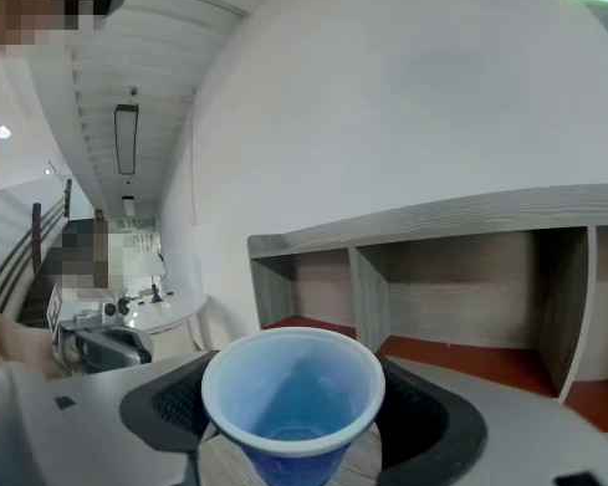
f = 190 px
What distance is there between point (420,306) and the cup at (292,400)?
1) 0.70 metres
2) 0.34 metres
=> 2
What distance is there between point (463,261) and point (182,118)?
1) 2.63 metres
2) 24.37 metres
3) 11.60 metres
4) 5.52 metres
=> 1
What distance is there between point (347,146) and point (134,187)?
1) 4.11 metres
2) 2.36 metres
=> 1
What distance is there between point (407,255) and point (364,209)?
1) 0.13 metres
2) 0.26 metres
=> 1
